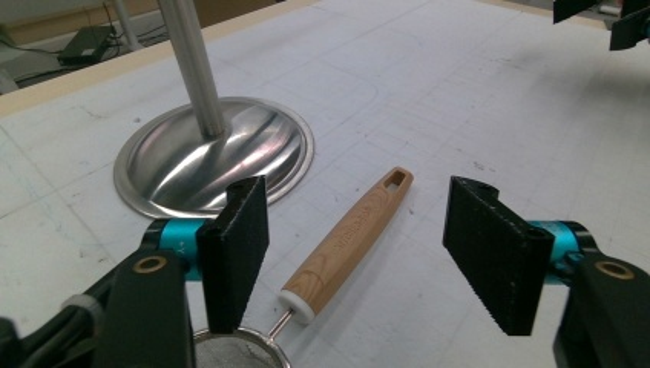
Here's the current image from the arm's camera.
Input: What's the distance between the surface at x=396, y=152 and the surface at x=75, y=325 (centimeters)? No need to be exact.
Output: I'd say 23 cm.
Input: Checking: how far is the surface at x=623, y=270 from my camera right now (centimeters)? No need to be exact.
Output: 6 cm.
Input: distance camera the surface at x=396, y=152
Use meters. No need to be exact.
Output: Maybe 0.26 m.
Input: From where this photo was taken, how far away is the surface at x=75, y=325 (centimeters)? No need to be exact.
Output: Estimated at 6 cm.
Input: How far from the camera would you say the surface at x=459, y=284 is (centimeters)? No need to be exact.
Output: Looks like 18 cm.
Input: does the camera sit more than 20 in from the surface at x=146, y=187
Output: No.
